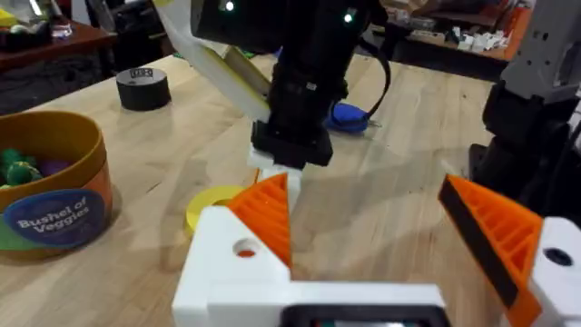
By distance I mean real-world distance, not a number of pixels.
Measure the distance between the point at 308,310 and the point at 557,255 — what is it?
0.12 m

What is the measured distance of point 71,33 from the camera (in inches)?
48.12

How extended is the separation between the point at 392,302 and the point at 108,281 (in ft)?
0.98

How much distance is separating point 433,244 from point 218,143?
13.07 inches

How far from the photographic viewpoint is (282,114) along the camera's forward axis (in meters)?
0.27

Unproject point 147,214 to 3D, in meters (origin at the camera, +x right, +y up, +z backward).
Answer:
(-0.162, -0.055, -0.381)

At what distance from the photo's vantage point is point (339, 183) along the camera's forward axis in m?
0.46

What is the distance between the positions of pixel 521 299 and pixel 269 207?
11.2 centimetres

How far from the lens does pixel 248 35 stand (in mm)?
243

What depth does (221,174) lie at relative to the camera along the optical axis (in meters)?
0.45

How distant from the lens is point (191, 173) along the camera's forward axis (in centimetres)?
44.9

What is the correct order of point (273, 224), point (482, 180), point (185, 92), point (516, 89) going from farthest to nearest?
point (185, 92) → point (482, 180) → point (516, 89) → point (273, 224)

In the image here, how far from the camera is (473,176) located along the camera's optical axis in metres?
0.46

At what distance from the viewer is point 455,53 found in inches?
66.60

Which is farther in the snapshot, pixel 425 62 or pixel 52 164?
pixel 425 62

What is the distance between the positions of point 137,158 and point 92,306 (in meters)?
0.23

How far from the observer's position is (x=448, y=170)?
50.6 centimetres

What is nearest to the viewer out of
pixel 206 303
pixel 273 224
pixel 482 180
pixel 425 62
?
pixel 206 303

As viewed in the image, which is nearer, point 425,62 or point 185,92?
point 185,92

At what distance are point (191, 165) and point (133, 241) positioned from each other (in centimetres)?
14.2

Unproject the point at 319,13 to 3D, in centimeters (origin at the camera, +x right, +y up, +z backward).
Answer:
(2.2, 10.9, -23.4)

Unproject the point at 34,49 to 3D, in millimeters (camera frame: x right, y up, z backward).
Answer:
(-844, 391, -1102)

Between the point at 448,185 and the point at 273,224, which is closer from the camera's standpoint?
the point at 273,224
